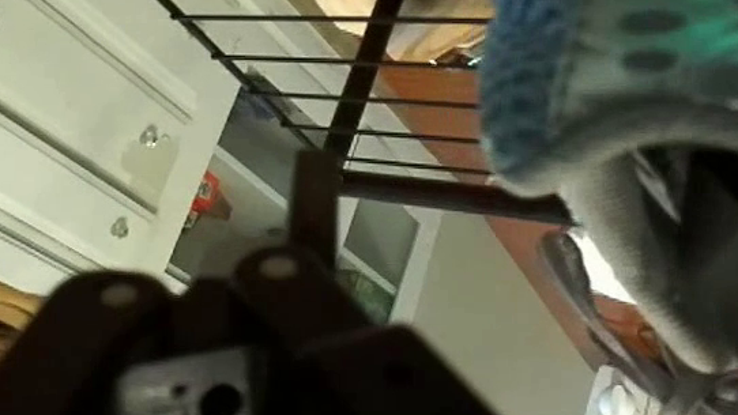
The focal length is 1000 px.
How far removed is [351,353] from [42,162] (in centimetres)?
176.2

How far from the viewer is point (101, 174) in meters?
1.883

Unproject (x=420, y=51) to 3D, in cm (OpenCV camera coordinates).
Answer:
(3.0, -9.3, 58.5)

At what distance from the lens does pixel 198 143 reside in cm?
209.3

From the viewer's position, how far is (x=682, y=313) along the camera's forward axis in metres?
0.170

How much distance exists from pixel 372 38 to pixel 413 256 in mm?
2387

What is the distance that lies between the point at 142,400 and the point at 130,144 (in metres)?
1.880

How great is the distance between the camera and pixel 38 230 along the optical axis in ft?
5.837

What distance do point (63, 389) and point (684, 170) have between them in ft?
0.343

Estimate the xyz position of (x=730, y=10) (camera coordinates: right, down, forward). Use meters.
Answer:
(0.044, -0.024, 0.121)

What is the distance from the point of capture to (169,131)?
2015 millimetres

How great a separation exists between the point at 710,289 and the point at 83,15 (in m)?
1.785

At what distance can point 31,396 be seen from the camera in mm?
99

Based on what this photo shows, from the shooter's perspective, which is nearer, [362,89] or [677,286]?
[677,286]

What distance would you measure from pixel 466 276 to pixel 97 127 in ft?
4.574

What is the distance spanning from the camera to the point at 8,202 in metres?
1.709

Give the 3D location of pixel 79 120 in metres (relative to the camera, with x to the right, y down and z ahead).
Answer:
(-0.536, -0.161, 1.824)

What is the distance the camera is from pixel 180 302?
12.3cm

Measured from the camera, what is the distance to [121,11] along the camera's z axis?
1882 millimetres
